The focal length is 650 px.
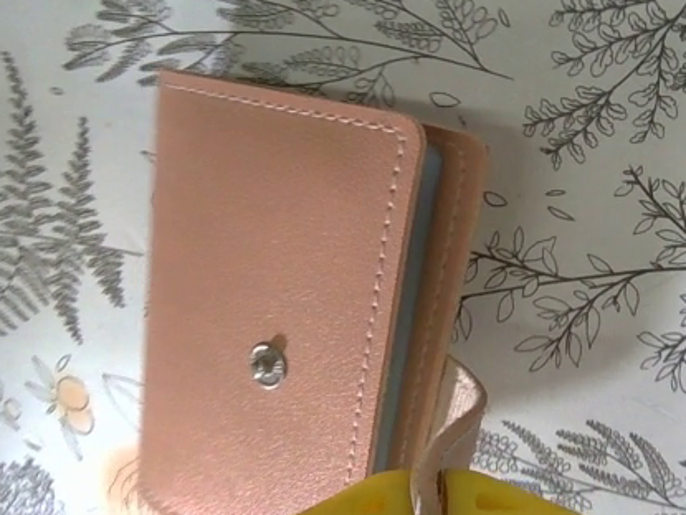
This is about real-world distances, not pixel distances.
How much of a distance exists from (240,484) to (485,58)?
0.343 feet

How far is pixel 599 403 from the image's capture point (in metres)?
0.135

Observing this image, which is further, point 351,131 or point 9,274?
point 9,274

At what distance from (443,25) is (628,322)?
73mm

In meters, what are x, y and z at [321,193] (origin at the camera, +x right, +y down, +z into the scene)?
(-0.004, -0.011, 0.118)

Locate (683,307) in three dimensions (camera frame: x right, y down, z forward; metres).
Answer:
(0.070, 0.010, 0.125)

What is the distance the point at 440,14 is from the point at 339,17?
23mm

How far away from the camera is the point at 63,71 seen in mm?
172

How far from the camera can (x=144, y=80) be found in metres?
0.163

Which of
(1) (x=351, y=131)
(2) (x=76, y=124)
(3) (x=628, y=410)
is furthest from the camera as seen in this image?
(2) (x=76, y=124)

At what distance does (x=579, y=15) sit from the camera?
122mm

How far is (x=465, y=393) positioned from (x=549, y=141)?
56 mm

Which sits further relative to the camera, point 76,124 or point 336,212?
point 76,124

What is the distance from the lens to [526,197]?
0.436ft

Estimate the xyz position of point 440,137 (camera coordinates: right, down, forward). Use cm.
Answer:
(1.9, -2.3, 12.3)

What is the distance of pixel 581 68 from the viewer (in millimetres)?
124

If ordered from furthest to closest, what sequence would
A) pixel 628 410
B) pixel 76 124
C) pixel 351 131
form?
1. pixel 76 124
2. pixel 628 410
3. pixel 351 131

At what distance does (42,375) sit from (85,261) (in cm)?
4.0

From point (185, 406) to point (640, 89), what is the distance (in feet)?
0.386

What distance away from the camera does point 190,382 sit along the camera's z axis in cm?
14.6

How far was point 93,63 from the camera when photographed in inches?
6.61

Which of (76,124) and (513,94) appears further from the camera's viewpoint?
(76,124)

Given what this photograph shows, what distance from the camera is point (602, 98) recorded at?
123 mm
